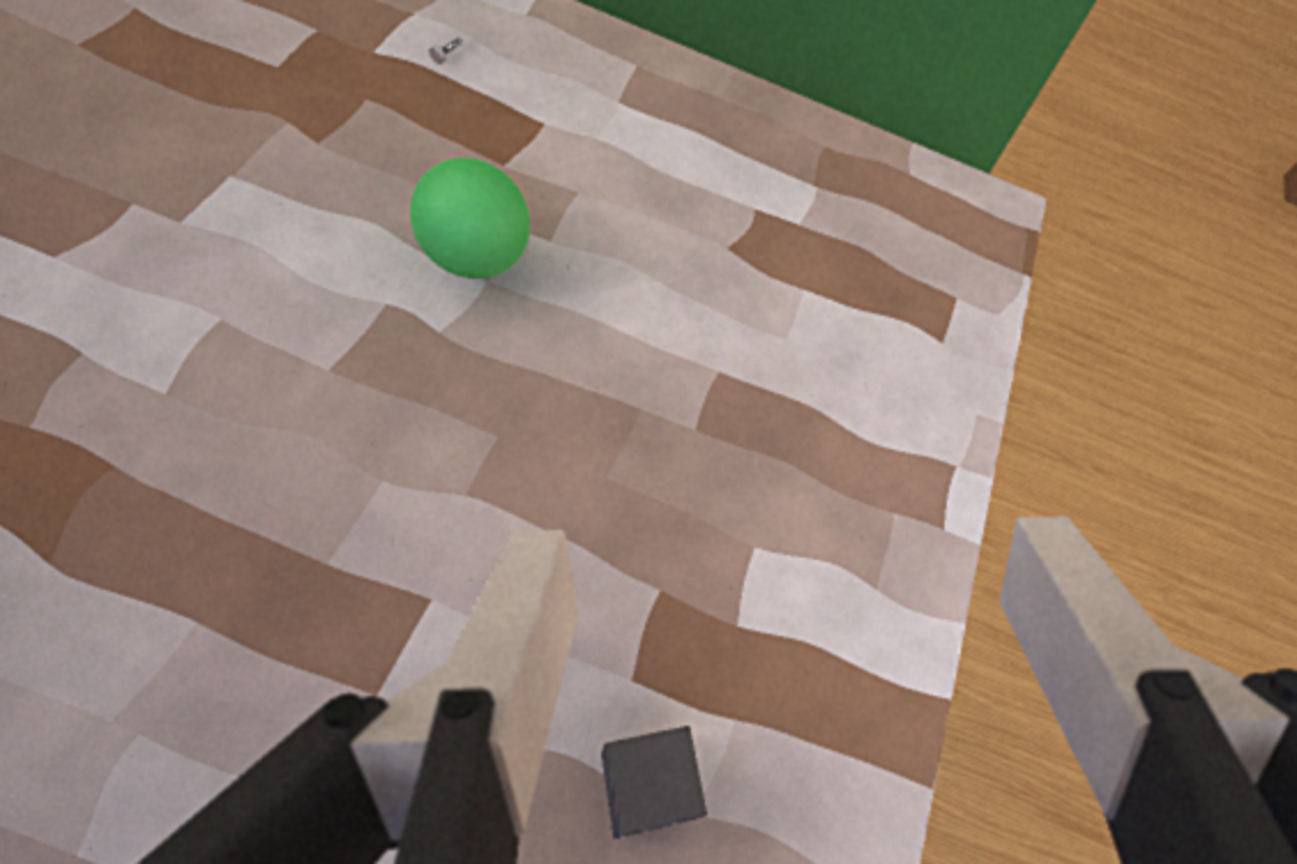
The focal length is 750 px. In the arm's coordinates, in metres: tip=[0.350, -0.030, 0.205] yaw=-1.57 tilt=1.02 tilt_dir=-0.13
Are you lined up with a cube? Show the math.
Cube: pixel (653, 782)
Spot straight below the gripper: (663, 731)
Gap right in the picture ~ -0.007 m
Gap up in the picture ~ -0.022 m
Picture right, in the arm's axes = (cos(yaw), sin(yaw)) = (cos(-1.57), sin(-1.57)) = (0.001, -1.000)
Picture up, in the arm's axes = (-sin(yaw), cos(yaw)) = (1.000, 0.001)
Move = gap right * picture right + gap up * picture up = -0.007 * (0.001, -1.000) + (-0.022) * (1.000, 0.001) = (-0.022, 0.007) m
New position = tip + move = (0.350, -0.030) + (-0.022, 0.007) = (0.328, -0.023) m
Length of the move = sqrt((-0.022)**2 + 0.007**2) = 0.023 m
Lined up (within 0.02 m)? 0.023 >= 0.02, so no
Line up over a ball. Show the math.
Ball: pixel (471, 217)
Spot straight below the gripper: (663, 731)
Gap right in the picture ~ -0.099 m
Gap up in the picture ~ 0.222 m
Picture right, in the arm's axes = (cos(yaw), sin(yaw)) = (cos(-1.57), sin(-1.57)) = (0.001, -1.000)
Picture up, in the arm's axes = (-sin(yaw), cos(yaw)) = (1.000, 0.001)
Move = gap right * picture right + gap up * picture up = -0.099 * (0.001, -1.000) + 0.222 * (1.000, 0.001) = (0.222, 0.099) m
New position = tip + move = (0.350, -0.030) + (0.222, 0.099) = (0.572, 0.069) m
Length of the move = sqrt(0.222**2 + 0.099**2) = 0.243 m
Lined up before the move (within 0.02 m)? 0.243 >= 0.02, so no
